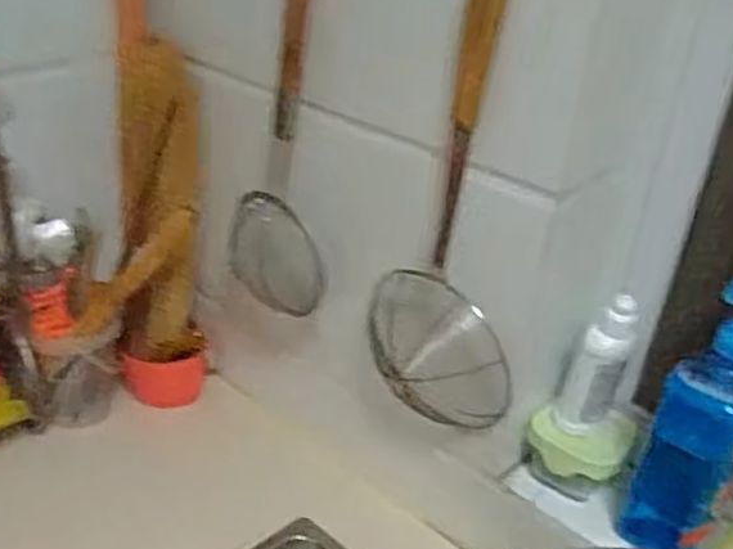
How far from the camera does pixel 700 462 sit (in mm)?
714

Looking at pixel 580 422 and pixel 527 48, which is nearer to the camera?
pixel 527 48

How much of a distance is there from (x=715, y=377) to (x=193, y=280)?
62.2 centimetres

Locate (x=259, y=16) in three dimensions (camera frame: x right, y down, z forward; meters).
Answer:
(-0.123, -0.288, 0.979)

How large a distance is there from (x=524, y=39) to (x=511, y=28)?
0.48 inches

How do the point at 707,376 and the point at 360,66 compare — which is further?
the point at 360,66

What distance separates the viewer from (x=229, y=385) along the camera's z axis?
105.5 centimetres

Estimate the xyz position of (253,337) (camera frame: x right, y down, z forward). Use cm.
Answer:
(-14.3, 8.0, 105.2)

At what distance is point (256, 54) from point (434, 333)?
0.43 metres

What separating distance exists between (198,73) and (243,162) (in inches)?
4.49

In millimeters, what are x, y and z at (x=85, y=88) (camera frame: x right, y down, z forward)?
(-410, -269, 1229)

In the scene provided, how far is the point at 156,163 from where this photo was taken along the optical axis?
36.46 inches

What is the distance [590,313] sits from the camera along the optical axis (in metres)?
0.78

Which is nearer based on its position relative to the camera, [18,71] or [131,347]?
[131,347]

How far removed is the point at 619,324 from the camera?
2.407 ft

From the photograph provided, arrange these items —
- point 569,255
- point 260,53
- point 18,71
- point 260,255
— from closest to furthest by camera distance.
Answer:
1. point 569,255
2. point 260,255
3. point 260,53
4. point 18,71

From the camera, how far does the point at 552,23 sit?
0.65m

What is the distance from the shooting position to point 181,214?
0.91m

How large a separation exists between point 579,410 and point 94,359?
0.56 meters

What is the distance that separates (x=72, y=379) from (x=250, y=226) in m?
0.33

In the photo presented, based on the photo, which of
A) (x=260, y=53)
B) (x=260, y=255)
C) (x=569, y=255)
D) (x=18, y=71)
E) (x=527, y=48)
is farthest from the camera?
(x=18, y=71)

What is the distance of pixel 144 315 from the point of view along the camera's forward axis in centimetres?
105.2

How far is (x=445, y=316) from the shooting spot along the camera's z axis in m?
0.74
